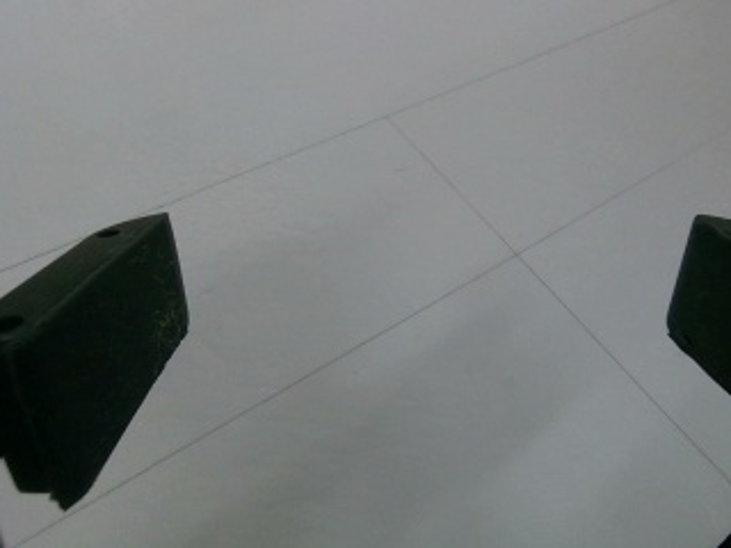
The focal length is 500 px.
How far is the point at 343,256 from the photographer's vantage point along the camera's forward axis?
191 millimetres

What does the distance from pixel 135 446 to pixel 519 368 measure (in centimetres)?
12.4

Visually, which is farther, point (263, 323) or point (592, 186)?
point (592, 186)

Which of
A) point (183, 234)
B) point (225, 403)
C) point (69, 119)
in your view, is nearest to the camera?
point (225, 403)

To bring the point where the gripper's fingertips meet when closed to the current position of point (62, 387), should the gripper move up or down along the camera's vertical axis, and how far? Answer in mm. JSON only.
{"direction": "down", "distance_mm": 19}

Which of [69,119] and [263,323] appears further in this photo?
[69,119]

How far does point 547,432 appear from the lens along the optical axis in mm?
154

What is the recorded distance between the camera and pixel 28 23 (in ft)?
0.885

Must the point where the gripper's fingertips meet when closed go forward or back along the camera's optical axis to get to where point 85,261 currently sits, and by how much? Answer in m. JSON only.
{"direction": "back", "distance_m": 0.033}

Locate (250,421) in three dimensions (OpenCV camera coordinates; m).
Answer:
(-0.036, 0.046, 0.157)

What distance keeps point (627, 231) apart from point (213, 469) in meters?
0.177

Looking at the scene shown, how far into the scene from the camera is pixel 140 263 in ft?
0.262

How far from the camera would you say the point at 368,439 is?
0.503ft

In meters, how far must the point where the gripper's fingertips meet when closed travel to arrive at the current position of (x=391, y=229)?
0.091

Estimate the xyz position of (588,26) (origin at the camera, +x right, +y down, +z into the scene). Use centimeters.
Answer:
(12.8, -14.3, 27.6)

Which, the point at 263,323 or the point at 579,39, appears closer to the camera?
the point at 263,323

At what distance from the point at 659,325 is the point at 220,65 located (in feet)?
0.763

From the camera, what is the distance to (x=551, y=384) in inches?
6.40

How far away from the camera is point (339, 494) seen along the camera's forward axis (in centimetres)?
14.5

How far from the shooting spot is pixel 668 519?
140mm

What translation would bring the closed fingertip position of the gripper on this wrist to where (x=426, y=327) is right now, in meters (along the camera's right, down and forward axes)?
(0.010, 0.023, 0.067)

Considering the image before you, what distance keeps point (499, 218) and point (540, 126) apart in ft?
0.205

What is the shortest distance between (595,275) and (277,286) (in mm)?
121

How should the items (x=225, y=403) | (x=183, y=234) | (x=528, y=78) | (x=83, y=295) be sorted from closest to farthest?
(x=83, y=295) → (x=225, y=403) → (x=183, y=234) → (x=528, y=78)

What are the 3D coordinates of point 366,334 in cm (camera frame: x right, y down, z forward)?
(0.1, 2.1, 17.3)

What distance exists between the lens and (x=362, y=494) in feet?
0.475

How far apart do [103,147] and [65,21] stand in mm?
105
